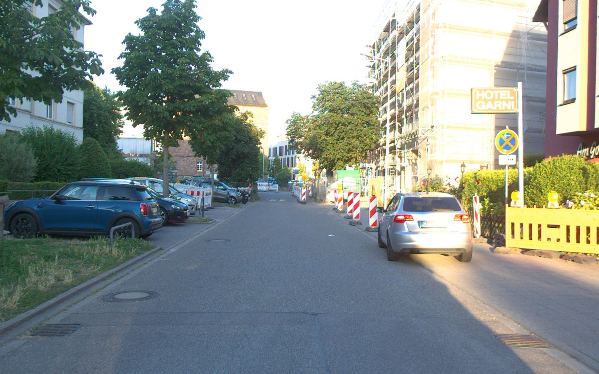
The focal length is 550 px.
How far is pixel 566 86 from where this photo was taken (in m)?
22.4

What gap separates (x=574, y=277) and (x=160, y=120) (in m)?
14.7

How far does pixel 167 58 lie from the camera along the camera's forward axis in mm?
20572

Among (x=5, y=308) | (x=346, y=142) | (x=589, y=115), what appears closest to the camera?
(x=5, y=308)

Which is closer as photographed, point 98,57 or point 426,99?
point 98,57

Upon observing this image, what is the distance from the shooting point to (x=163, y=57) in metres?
22.0

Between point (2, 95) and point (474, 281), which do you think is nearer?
point (2, 95)

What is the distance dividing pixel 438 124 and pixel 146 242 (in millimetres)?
23798

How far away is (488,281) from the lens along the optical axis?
936 centimetres

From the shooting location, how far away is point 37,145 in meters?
26.7

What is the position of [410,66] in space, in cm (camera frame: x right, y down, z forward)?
(912, -946, 4493)

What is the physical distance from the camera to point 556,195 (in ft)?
48.4

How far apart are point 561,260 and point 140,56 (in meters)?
15.2

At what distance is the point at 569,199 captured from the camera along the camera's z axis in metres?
14.7

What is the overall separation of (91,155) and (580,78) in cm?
2722

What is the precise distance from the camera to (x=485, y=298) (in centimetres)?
804

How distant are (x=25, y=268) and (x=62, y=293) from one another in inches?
71.0

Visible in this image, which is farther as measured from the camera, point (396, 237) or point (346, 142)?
point (346, 142)

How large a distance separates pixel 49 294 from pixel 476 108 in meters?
12.4

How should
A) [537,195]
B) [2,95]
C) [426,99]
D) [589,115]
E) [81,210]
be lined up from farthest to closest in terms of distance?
[426,99] > [589,115] > [537,195] > [81,210] > [2,95]

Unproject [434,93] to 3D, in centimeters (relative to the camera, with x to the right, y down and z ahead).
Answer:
(840, -555, 3394)

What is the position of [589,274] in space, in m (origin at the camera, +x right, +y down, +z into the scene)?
(5.38, 1.55, 10.16)

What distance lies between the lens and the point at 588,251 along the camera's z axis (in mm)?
12074
